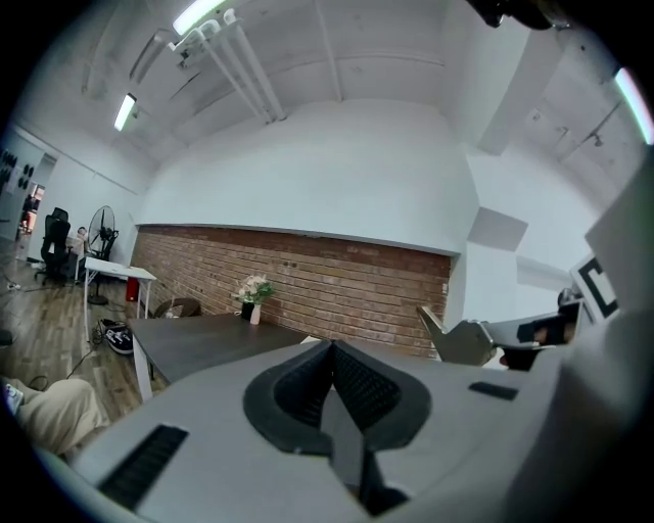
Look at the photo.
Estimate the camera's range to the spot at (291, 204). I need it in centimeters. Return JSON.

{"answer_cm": 104.8}

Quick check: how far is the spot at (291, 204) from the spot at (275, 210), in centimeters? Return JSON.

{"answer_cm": 13.4}

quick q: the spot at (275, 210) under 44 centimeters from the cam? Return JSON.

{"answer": false}

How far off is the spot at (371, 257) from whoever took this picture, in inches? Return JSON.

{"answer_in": 39.4}

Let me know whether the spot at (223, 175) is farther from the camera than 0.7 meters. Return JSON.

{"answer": true}

